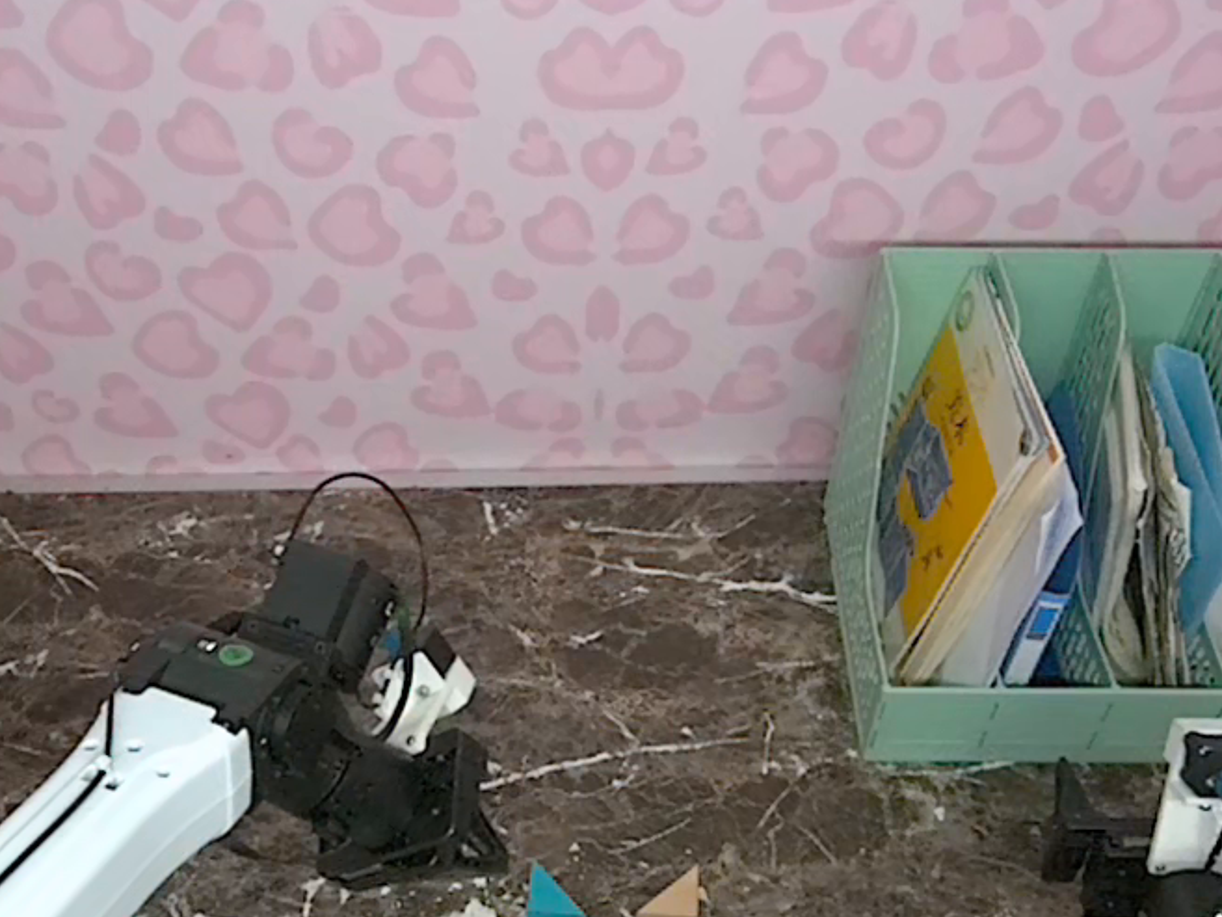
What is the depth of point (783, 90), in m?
1.002
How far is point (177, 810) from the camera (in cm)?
56.0
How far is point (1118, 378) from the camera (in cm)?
96.2
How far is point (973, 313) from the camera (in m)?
0.996
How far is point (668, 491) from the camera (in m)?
1.239
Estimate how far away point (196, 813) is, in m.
0.578
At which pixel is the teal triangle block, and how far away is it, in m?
(555, 910), 0.949 m
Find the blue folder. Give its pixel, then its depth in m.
(1193, 436), 0.911 m
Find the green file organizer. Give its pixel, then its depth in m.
(1111, 506), 0.933 m
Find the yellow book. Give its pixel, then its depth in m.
(968, 445), 0.986 m
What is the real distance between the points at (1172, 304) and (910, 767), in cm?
39.7
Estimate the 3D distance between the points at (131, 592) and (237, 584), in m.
0.089
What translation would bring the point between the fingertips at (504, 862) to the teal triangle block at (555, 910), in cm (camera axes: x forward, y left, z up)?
12.8, -3.2, -5.7
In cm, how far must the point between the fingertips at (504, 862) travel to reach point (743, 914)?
23.1
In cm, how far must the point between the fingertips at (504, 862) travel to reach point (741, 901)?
23.2
